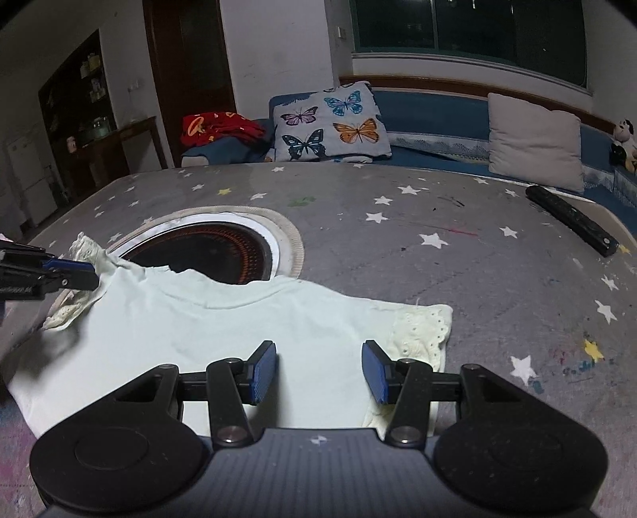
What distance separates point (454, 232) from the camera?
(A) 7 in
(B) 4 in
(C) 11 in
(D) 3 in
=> C
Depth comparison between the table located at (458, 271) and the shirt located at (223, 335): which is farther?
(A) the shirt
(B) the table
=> B
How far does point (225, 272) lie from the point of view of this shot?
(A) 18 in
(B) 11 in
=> B
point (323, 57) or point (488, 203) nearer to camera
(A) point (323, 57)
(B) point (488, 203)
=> B
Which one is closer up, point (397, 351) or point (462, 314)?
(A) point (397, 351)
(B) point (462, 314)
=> A
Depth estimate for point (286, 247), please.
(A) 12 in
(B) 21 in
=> A
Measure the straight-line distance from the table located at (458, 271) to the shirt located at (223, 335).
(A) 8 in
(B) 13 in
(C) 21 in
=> A
